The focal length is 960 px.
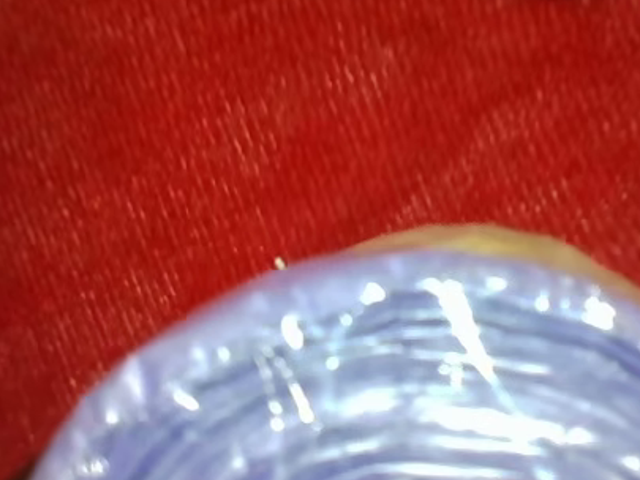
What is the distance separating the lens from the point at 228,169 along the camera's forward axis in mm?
205

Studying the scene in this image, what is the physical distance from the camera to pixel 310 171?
204mm

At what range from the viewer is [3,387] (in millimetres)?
208

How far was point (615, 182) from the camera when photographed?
200mm

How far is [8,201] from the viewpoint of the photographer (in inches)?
8.20

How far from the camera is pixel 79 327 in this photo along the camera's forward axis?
208 millimetres

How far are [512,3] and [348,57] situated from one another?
1.46 inches

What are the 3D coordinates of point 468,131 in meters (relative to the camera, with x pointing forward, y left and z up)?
(0.202, -0.032, 0.023)

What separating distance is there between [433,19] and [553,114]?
1.29 inches

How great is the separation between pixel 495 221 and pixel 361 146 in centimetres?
3.3

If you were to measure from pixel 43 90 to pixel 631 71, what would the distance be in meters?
0.124

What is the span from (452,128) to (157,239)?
6.7cm

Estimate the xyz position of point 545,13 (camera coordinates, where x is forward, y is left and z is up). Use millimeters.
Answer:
(201, -48, 48)

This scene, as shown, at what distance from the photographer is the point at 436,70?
0.665ft

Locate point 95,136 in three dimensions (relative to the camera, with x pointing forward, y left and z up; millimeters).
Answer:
(207, 47, 22)

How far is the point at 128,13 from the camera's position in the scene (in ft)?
0.678

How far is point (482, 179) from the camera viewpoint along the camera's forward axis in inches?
7.95

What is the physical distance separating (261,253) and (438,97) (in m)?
0.050
